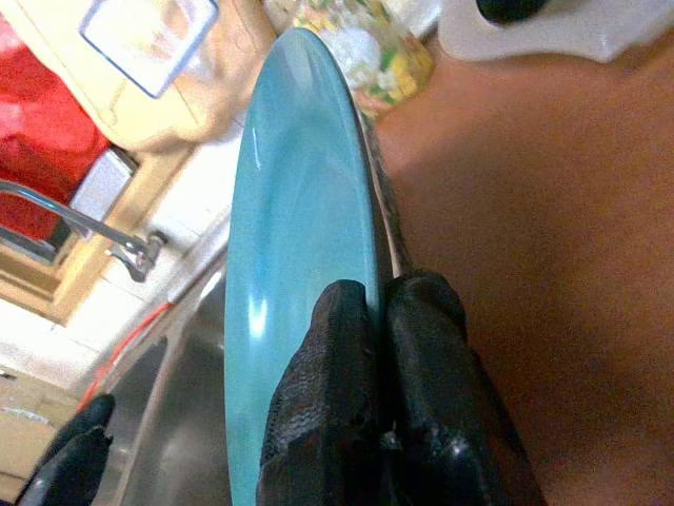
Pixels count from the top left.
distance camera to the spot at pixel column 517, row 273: 18.4 centimetres
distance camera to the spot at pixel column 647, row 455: 11.6 centimetres
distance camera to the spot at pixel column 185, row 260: 67.4 centimetres
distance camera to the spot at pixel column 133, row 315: 75.6 centimetres
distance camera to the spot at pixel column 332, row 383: 6.2 centimetres
